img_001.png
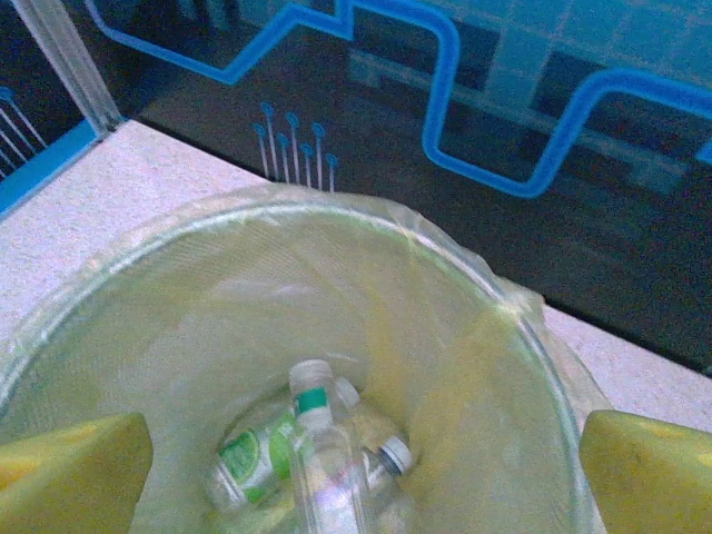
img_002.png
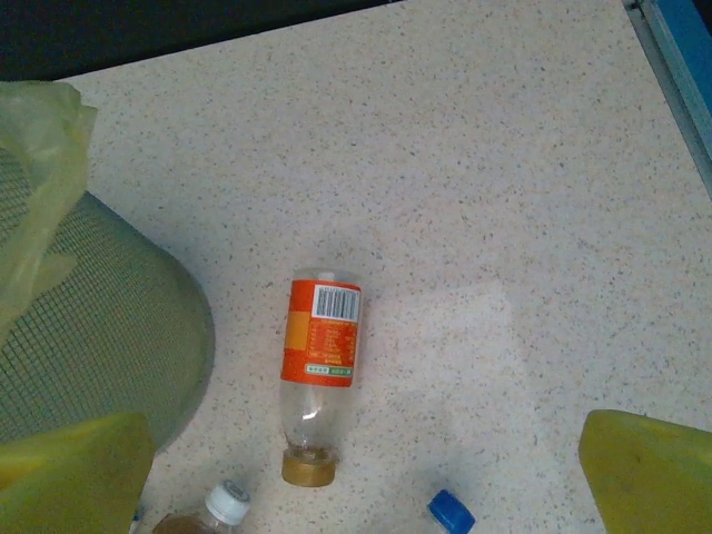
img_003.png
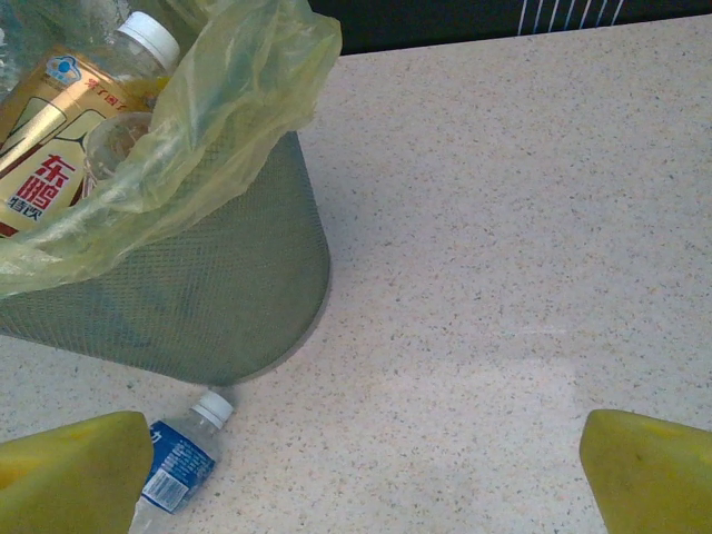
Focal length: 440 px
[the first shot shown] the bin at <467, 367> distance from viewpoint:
0.261 meters
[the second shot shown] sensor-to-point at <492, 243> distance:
0.382 meters
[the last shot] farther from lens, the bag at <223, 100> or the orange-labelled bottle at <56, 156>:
the orange-labelled bottle
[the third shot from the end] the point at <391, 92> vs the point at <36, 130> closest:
the point at <391, 92>
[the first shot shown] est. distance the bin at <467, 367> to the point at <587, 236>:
0.261 meters
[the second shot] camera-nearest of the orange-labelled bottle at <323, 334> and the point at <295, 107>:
the orange-labelled bottle at <323, 334>
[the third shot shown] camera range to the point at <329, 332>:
0.407 meters
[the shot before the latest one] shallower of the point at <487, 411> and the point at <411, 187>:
the point at <487, 411>
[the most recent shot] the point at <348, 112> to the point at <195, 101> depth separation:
0.384 meters
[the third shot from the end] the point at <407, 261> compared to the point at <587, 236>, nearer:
the point at <407, 261>
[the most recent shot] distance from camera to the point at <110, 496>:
0.080 meters
